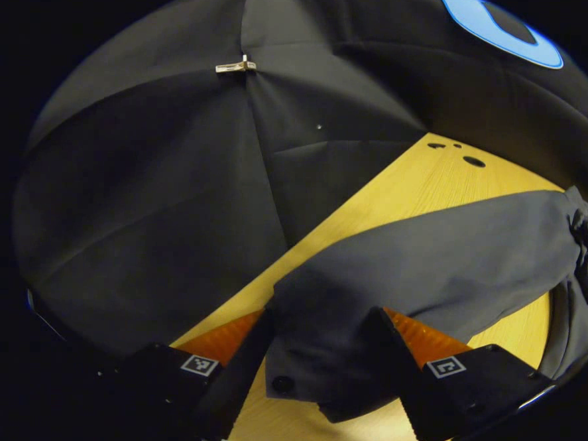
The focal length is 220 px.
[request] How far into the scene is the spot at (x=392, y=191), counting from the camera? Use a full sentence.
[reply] Measured from the camera, the spot at (x=392, y=191) is 27.9 cm away.
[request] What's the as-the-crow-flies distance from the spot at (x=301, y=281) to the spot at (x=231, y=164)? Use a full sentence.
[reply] As the crow flies, the spot at (x=301, y=281) to the spot at (x=231, y=164) is 39.7 cm.
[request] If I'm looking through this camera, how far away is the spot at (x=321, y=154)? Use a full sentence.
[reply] The distance between the lens and the spot at (x=321, y=154) is 53.2 cm.
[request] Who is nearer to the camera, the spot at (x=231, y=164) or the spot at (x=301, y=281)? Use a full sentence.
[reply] When the spot at (x=231, y=164) and the spot at (x=301, y=281) are compared by distance to the camera, the closer is the spot at (x=301, y=281).
